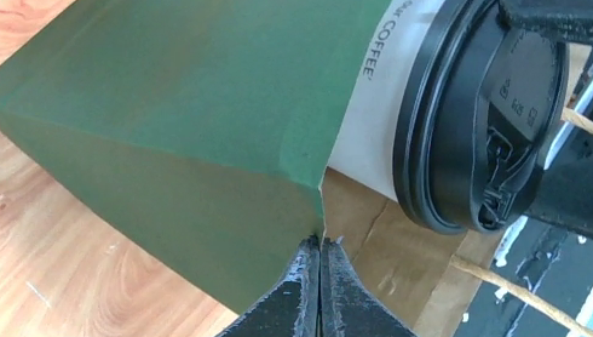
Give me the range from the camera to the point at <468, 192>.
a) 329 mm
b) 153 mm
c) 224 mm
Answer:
b)
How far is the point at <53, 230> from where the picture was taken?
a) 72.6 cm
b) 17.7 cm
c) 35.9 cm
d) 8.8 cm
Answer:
c)
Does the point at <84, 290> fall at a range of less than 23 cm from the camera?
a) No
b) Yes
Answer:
a)
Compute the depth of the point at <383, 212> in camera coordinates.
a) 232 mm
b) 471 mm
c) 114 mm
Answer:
a)
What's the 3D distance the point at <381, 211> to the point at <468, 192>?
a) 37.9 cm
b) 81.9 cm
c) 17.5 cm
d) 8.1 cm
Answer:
d)
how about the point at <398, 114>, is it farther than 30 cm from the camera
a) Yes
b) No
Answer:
b)
